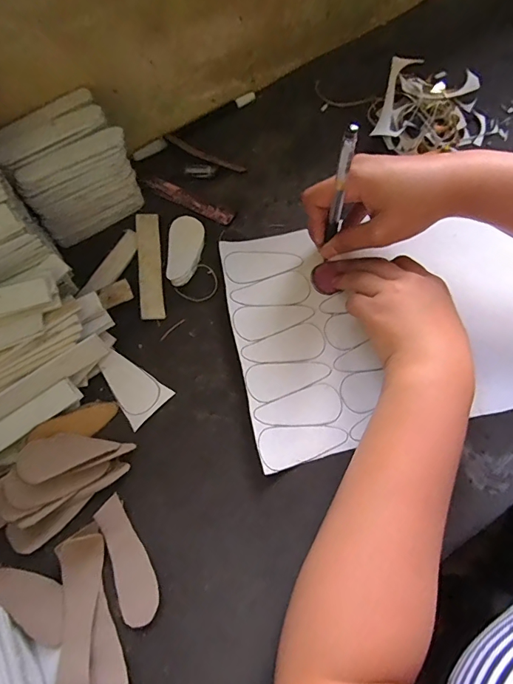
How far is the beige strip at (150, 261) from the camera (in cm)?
38.9
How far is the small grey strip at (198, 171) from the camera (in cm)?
42.3
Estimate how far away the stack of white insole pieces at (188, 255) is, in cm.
38.4
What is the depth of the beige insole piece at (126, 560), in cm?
30.2
